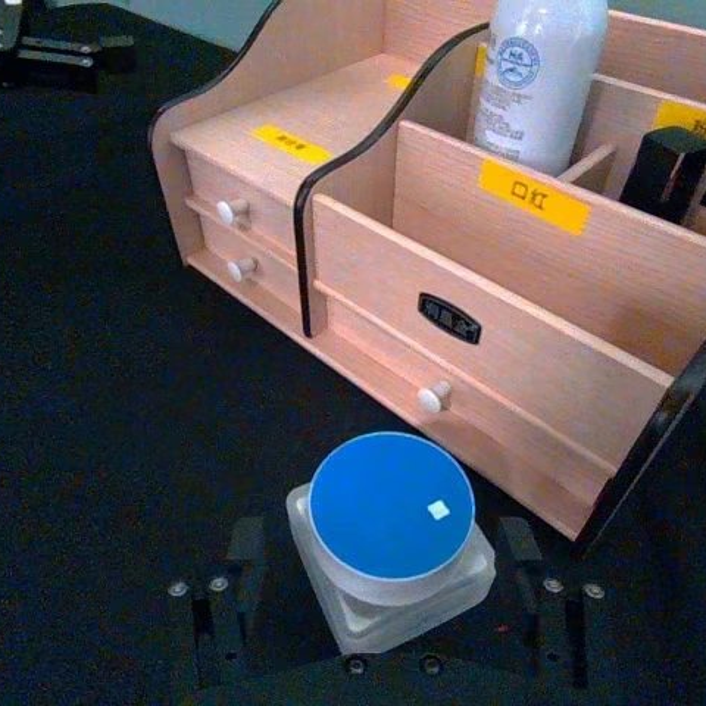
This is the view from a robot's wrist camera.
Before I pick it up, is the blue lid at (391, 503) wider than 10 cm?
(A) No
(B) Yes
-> (A)
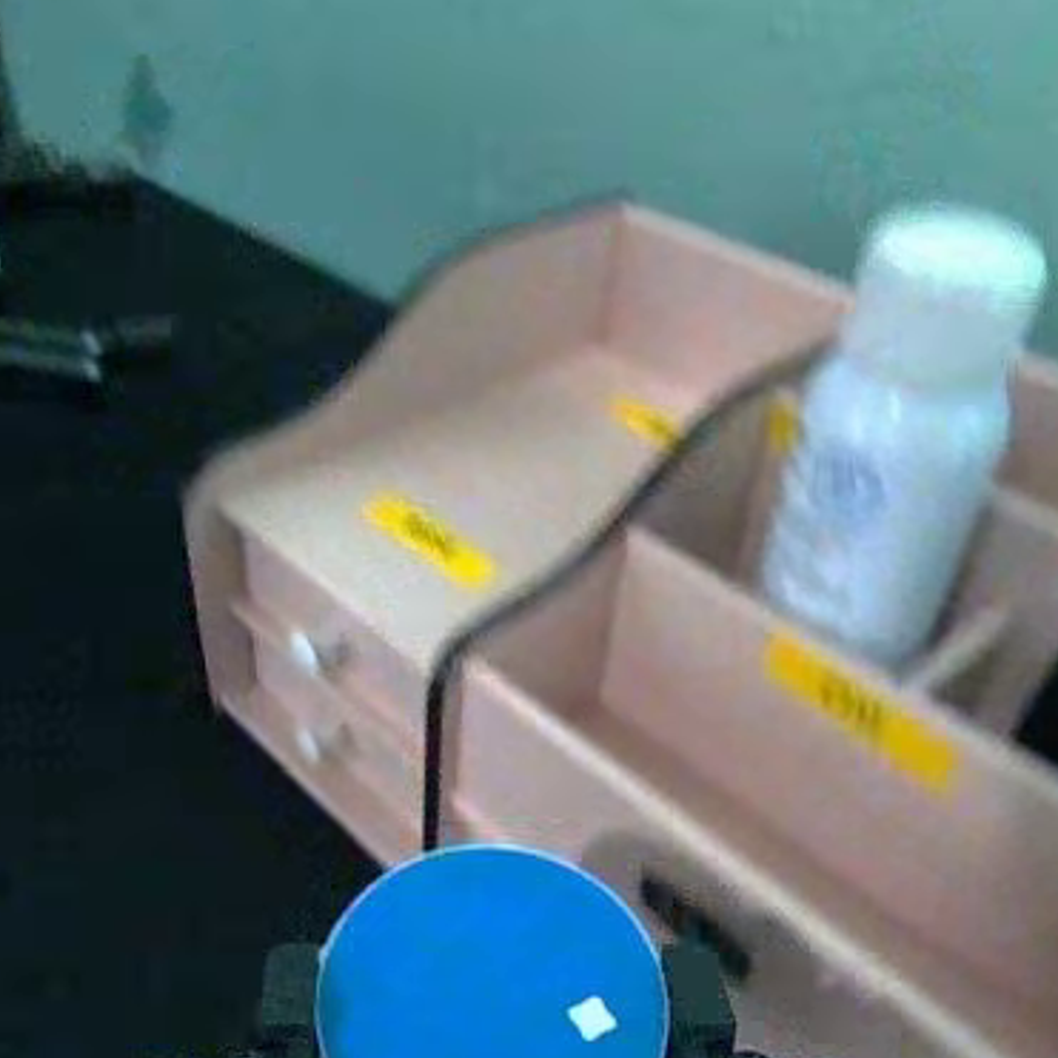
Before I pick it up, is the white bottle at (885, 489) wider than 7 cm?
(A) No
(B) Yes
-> (A)
